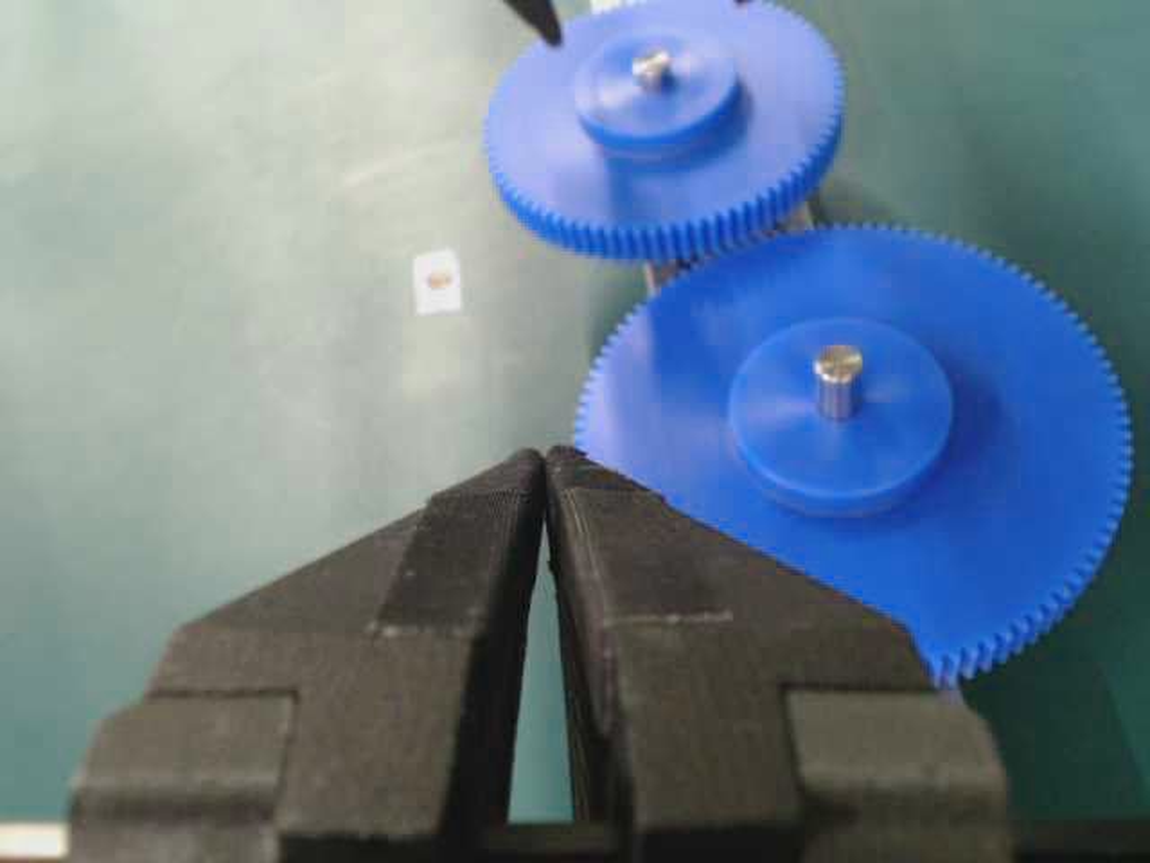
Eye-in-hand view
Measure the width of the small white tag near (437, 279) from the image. about 18 millimetres
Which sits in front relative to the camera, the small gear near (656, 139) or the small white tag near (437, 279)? the small gear
